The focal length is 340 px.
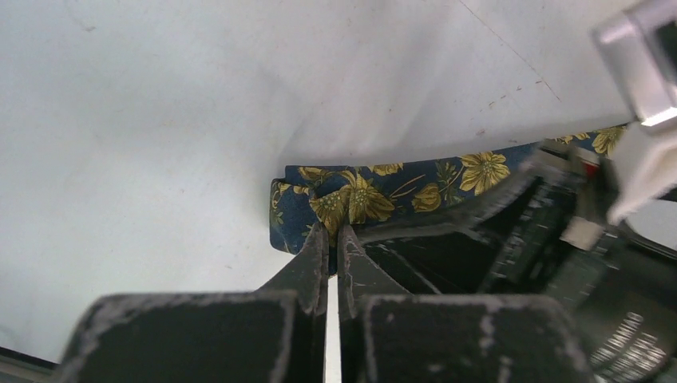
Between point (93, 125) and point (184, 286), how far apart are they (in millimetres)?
95

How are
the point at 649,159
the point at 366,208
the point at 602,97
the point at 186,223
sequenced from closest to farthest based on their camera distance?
1. the point at 649,159
2. the point at 186,223
3. the point at 366,208
4. the point at 602,97

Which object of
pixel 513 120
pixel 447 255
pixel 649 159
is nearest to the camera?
pixel 649 159

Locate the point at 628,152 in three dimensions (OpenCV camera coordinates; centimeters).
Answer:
(10.2, -1.4, 12.0)

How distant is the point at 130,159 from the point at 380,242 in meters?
0.134

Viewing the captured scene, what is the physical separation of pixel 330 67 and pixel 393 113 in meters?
0.049

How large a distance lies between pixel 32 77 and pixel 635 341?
264 mm

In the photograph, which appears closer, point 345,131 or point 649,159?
point 649,159

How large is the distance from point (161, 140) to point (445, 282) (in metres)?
0.159

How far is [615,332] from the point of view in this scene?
11.9cm

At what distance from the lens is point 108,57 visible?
0.162 m

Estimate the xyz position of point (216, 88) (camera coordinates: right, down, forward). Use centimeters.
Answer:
(-6.5, -5.4, 18.0)

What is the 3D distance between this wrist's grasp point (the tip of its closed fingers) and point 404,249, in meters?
0.043

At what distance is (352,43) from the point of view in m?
0.200

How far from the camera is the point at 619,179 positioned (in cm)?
11.8

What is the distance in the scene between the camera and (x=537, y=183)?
11.9cm

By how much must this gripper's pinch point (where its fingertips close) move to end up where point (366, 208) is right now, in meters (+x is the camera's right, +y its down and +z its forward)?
(0.018, -0.008, 0.057)

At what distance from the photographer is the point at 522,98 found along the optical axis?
0.819 ft

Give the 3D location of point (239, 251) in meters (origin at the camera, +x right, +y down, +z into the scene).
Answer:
(-0.058, 0.034, 0.198)

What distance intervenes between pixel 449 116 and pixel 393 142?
4.5 centimetres

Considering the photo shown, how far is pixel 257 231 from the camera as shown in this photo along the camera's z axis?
0.199m

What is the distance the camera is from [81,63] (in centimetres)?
15.9

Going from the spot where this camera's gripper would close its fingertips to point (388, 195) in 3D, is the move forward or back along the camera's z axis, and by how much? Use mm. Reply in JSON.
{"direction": "forward", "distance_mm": 60}

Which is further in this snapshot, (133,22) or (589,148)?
(589,148)

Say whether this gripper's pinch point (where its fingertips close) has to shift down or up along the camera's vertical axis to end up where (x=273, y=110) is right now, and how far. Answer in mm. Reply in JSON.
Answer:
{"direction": "up", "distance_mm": 63}

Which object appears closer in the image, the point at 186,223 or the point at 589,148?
the point at 186,223

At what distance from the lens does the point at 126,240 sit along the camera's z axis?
0.581ft
